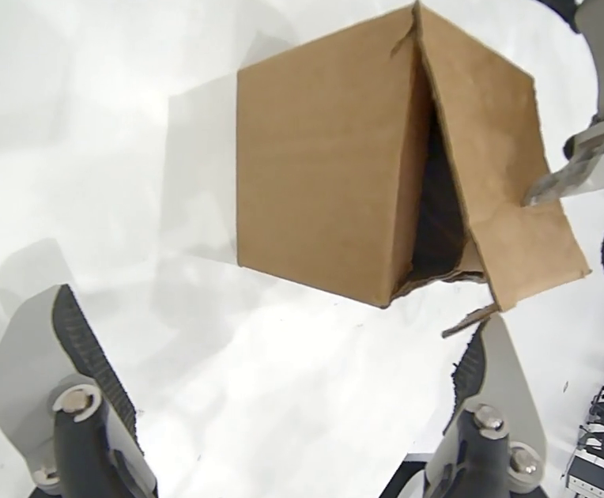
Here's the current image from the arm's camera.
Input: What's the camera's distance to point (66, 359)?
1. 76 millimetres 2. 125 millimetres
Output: 1
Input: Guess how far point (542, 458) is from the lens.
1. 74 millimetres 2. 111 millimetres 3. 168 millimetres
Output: 1
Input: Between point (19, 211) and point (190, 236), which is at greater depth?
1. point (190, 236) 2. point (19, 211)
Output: 1
